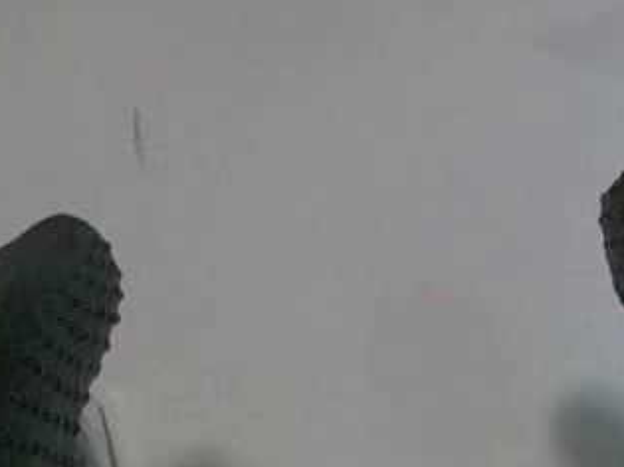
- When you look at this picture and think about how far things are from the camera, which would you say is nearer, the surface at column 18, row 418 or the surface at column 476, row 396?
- The surface at column 18, row 418.
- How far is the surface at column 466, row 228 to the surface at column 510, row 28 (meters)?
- 0.093 m.
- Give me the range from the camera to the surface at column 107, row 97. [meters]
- 0.279 m.
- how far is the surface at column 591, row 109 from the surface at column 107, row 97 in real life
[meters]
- 0.160 m.
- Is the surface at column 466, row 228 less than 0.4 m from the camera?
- Yes.
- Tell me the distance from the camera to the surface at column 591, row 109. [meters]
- 0.218 m.
